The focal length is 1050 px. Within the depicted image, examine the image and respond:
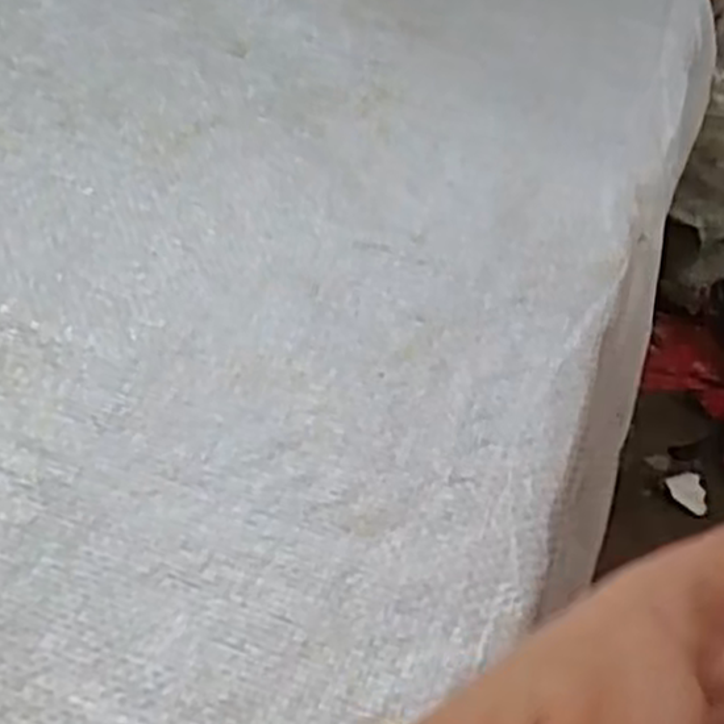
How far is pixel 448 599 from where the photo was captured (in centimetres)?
31.8

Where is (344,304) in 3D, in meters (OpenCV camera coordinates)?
(-0.006, -0.022, 0.407)

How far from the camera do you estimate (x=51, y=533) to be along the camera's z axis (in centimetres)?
33.3

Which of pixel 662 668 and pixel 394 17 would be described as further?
pixel 394 17

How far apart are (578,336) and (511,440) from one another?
60mm

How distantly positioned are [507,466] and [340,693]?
0.093m

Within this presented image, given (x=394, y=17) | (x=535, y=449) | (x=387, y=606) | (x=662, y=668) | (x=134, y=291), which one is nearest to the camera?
(x=662, y=668)

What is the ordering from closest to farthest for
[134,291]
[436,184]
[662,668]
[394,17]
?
[662,668]
[134,291]
[436,184]
[394,17]

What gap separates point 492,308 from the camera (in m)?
0.406

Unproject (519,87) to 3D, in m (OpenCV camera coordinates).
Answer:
(0.080, -0.139, 0.519)

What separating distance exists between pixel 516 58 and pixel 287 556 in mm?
322

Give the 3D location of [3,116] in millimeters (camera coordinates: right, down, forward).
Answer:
(-163, -113, 488)

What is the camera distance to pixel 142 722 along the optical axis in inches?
11.51

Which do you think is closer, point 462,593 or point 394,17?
point 462,593

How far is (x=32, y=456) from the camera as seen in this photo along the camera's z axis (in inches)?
13.88

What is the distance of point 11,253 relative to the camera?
0.422 meters

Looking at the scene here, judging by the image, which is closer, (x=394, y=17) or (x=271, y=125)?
(x=271, y=125)

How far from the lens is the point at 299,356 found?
0.386 m

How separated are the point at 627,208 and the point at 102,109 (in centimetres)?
24.8

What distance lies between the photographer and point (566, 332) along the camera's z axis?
1.299 feet

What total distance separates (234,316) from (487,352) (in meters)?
0.095

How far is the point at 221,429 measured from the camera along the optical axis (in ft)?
1.190

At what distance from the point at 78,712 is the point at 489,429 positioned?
15.1cm
